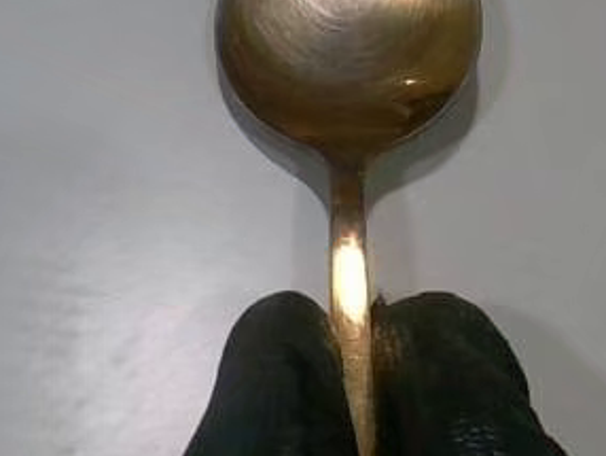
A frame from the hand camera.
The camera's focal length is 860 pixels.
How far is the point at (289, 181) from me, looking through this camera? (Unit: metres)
Roughly 0.116 m.

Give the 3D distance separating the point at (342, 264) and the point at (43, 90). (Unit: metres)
Roughly 0.050 m.

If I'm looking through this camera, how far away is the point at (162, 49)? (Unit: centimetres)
Roughly 12.5 cm.

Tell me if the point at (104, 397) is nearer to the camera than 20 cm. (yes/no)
Yes.

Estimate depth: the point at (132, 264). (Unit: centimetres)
Roughly 11.3 cm.

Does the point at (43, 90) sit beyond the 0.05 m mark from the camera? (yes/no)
Yes.

